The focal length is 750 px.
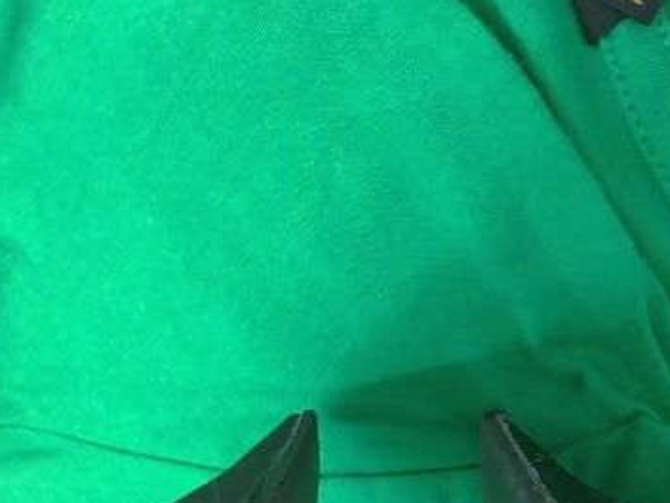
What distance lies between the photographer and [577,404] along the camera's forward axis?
13.8 cm

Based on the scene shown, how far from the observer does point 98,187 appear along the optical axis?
17.9 centimetres

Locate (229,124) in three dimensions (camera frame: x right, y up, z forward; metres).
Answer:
(-0.021, 0.025, 0.159)

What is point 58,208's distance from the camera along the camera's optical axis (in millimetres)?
185

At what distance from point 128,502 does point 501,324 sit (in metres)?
0.108

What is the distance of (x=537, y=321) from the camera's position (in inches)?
5.48

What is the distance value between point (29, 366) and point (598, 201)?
0.146 metres

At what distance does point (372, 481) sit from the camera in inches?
6.33

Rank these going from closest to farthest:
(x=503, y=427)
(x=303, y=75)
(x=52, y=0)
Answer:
(x=503, y=427)
(x=303, y=75)
(x=52, y=0)

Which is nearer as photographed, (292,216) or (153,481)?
(292,216)

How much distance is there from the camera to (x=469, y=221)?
0.139 metres

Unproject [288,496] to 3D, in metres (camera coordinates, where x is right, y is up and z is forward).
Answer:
(-0.007, -0.037, 0.110)

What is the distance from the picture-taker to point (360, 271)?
15.1 centimetres

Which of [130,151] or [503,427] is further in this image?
[130,151]

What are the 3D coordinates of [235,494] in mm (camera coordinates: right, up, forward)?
(-13, -33, 99)

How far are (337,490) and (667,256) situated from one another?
0.087 metres

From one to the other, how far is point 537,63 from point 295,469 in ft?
0.267

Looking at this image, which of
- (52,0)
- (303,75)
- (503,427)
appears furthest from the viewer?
(52,0)

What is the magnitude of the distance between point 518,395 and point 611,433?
1.9 centimetres

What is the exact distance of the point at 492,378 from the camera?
0.146 metres

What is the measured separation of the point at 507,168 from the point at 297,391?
0.216ft

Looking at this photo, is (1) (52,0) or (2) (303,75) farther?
(1) (52,0)

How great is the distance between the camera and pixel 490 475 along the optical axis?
0.128 m
